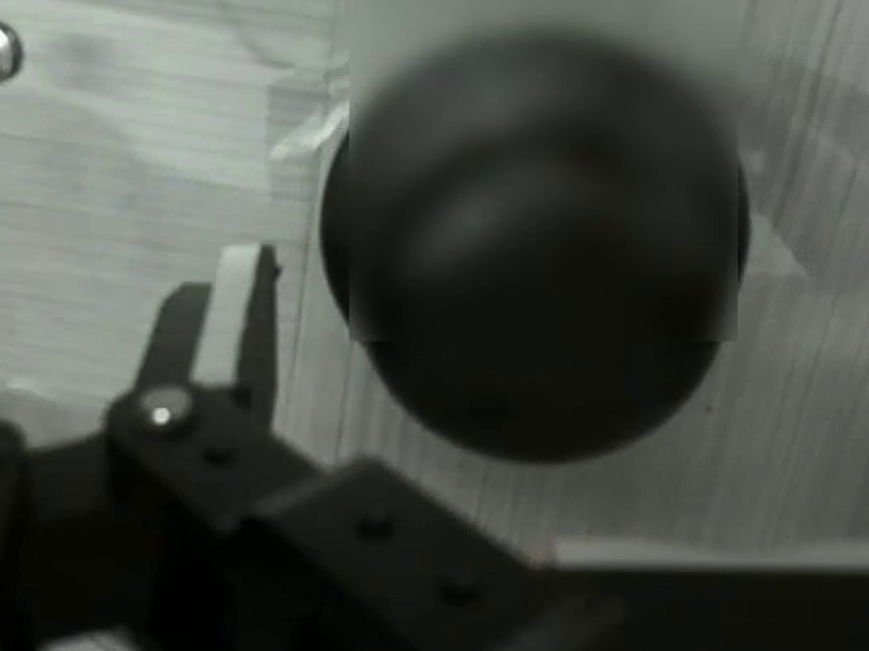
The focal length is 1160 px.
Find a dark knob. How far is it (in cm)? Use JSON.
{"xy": [544, 252], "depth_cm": 15.4}
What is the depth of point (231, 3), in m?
0.193
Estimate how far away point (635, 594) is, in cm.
9.3
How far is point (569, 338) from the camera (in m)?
0.157
